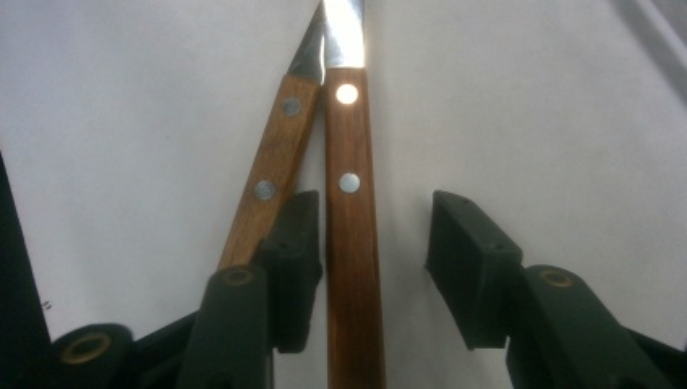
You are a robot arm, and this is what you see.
Estimate the true distance between the knife handle at pixel (x=352, y=243) and the fork handle at pixel (x=276, y=162).
Options: 3.0 centimetres | 6.2 centimetres
3.0 centimetres

Is the point at (x=637, y=59) in front of the fork handle at pixel (x=276, y=162), as seen from the camera?
Options: No | Yes
No

is the knife handle at pixel (x=352, y=243) behind the point at (x=96, y=312) depth-wise
Options: No | Yes
No

Report the point-to-point distance between the point at (x=96, y=312) and the point at (x=637, y=59).
Options: 30.4 centimetres | 19.8 centimetres
19.8 centimetres

